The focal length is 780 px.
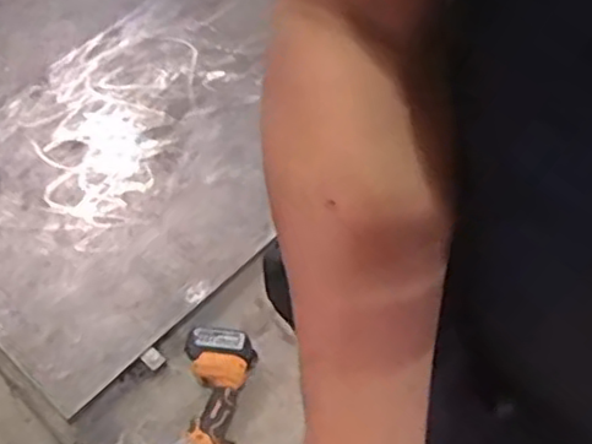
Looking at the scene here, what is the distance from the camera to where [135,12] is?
1.914 meters

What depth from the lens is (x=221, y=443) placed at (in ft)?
4.217

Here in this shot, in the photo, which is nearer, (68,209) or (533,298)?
(533,298)

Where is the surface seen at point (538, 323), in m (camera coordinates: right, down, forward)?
(0.123, 0.051, 0.397)

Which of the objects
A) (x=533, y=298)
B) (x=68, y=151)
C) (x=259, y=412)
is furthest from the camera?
(x=68, y=151)

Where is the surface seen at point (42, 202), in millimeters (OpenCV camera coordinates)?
(-529, -40, 1619)

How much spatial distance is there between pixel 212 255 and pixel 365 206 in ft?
3.805

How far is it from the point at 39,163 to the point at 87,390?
1.796 ft

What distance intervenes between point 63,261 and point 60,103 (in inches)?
16.94

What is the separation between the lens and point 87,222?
61.68 inches

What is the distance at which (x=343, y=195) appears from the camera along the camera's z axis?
0.353m

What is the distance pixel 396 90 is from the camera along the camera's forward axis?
0.361 m

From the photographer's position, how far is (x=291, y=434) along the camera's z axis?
4.341 feet

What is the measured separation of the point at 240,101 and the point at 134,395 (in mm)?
681

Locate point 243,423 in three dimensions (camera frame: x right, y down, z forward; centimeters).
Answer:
(-9.2, 35.0, 134.8)

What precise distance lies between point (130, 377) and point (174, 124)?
58.3cm

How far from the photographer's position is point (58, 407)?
139.2 cm

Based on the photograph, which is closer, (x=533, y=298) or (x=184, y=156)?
(x=533, y=298)

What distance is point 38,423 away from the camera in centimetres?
140.8

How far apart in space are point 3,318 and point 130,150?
435mm

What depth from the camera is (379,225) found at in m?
0.354

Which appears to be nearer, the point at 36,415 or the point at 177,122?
the point at 36,415

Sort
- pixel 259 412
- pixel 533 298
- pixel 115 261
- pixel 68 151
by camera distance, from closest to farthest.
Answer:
pixel 533 298 → pixel 259 412 → pixel 115 261 → pixel 68 151
